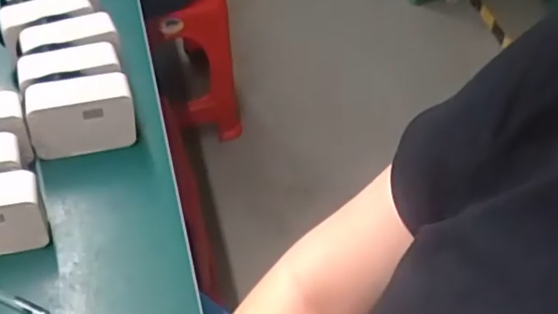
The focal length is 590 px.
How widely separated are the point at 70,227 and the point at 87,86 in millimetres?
168

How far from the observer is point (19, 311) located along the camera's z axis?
1.959 feet

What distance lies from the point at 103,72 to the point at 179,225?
0.209 metres

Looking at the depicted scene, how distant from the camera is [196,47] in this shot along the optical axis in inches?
58.21

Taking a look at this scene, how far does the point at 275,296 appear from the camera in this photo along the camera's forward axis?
0.416 metres

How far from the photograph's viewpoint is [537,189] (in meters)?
0.247

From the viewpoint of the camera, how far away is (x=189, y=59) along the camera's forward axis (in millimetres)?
1508

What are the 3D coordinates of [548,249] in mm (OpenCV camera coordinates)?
(95, 33, 235)

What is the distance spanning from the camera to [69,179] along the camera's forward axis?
0.709m

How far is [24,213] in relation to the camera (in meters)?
0.581

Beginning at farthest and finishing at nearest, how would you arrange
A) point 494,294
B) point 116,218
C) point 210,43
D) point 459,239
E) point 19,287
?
point 210,43 > point 116,218 > point 19,287 > point 459,239 > point 494,294

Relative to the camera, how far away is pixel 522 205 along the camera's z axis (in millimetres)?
249

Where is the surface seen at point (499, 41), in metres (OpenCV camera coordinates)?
(0.721, -0.390, 2.119)

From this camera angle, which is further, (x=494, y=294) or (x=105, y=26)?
(x=105, y=26)

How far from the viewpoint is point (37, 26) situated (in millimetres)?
713

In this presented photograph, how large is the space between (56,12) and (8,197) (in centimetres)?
28.8

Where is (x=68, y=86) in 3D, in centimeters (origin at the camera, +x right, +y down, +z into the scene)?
(-24.7, -8.2, 66.0)

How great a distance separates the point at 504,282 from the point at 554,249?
0.021 meters

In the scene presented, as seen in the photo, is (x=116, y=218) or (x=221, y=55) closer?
(x=116, y=218)

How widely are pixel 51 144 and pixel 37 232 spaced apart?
0.418 feet

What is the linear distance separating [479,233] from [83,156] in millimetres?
571

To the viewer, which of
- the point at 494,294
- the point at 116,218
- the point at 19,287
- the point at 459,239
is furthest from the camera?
the point at 116,218

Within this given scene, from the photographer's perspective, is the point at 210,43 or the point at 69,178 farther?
the point at 210,43
